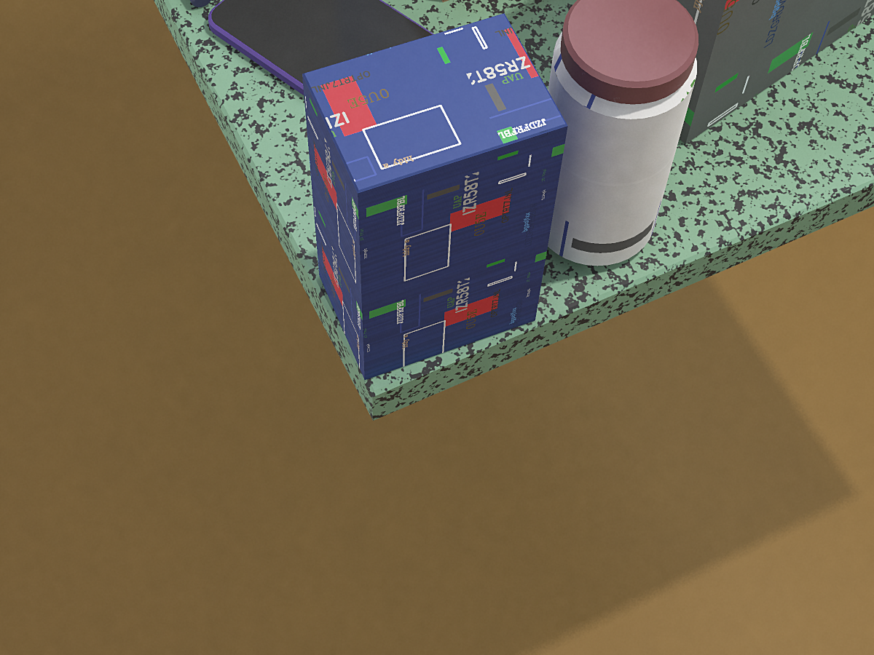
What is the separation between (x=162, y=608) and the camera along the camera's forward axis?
146.9cm

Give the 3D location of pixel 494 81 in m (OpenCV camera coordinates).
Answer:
(0.024, -0.101, 0.604)

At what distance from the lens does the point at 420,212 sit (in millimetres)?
606

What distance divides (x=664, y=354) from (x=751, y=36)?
90.8 cm

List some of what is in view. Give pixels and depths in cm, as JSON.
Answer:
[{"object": "box", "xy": [432, 191], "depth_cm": 59.6}]

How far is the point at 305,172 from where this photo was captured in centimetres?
77.4

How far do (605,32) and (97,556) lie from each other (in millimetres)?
1020

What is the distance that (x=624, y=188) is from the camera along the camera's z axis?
0.685 m

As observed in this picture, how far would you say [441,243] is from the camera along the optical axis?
633 mm

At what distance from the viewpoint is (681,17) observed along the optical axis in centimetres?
64.2

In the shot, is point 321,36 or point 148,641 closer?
point 321,36

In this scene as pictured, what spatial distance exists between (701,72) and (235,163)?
107.0cm

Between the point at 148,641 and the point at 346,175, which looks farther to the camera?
the point at 148,641

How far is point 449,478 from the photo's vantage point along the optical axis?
1.547 metres

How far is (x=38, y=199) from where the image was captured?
5.603 feet

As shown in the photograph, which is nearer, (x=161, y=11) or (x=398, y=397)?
(x=398, y=397)

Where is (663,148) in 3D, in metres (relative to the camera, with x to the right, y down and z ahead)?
(0.103, -0.082, 0.668)

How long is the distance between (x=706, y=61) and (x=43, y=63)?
1256mm
